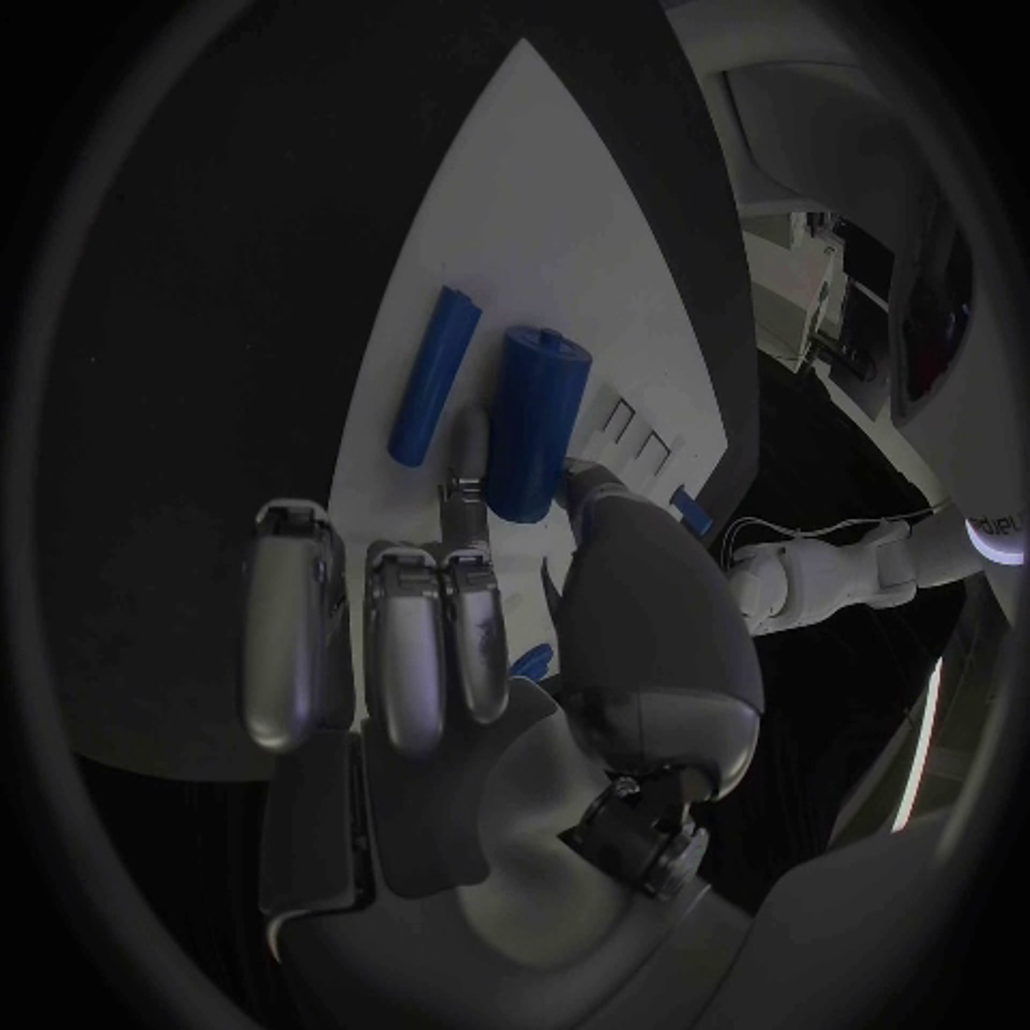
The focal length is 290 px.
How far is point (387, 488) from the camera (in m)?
0.117
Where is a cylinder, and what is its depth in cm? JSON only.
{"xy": [541, 380], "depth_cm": 9.3}
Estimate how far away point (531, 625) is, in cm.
26.8
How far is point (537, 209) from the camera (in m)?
0.084
